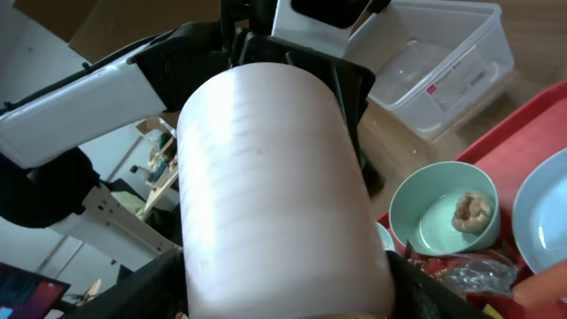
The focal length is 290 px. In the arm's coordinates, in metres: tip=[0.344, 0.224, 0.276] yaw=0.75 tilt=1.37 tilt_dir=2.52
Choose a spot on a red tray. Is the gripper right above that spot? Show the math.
Red tray: pixel (526, 138)
Going straight down, the gripper lands at: (280, 264)
Error right in the image: about 0.132 m
Error up in the image: about 0.227 m
Image right, in the arm's axes = (cos(yaw), sin(yaw)) = (cos(0.75), sin(0.75)) = (0.732, 0.682)
Image up, in the arm's axes = (-sin(yaw), cos(yaw)) = (-0.682, 0.732)
Move = error right * image right + error up * image up = 0.132 * (0.732, 0.682) + 0.227 * (-0.682, 0.732) = (-0.058, 0.256) m
Target = tip + move = (0.344, 0.224) + (-0.058, 0.256) = (0.286, 0.480) m
Length of the move = sqrt((-0.058)^2 + 0.256^2) = 0.262 m
Lined up (within 0.02 m)? 0.262 >= 0.02, so no
